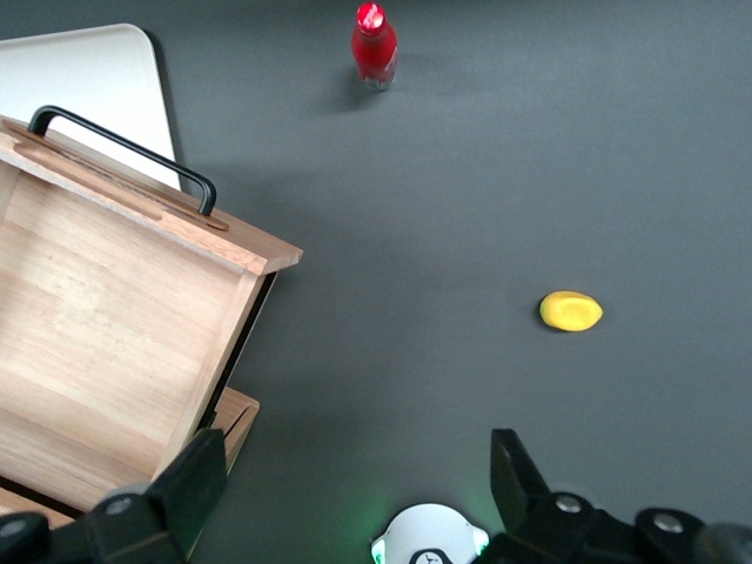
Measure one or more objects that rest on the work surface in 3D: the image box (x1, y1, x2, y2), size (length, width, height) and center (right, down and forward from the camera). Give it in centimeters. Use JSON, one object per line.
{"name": "yellow lemon", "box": [539, 290, 603, 331], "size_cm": [7.6, 5.1, 5.6], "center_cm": [27.3, 3.8, 64.0]}

